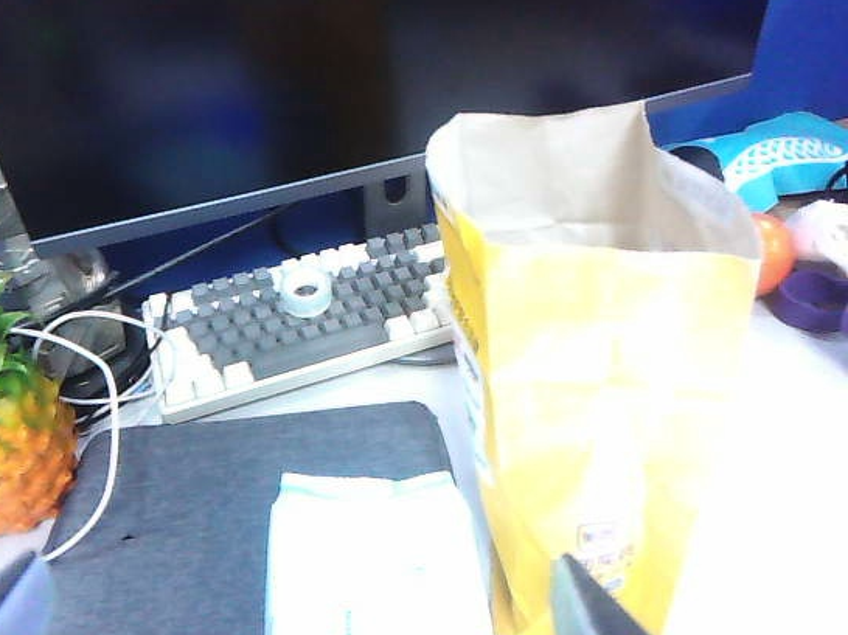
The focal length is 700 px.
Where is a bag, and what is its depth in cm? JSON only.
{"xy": [604, 258], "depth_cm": 26.4}
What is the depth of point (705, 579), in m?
0.444
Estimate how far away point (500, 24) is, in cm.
51.6
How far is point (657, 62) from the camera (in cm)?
58.4
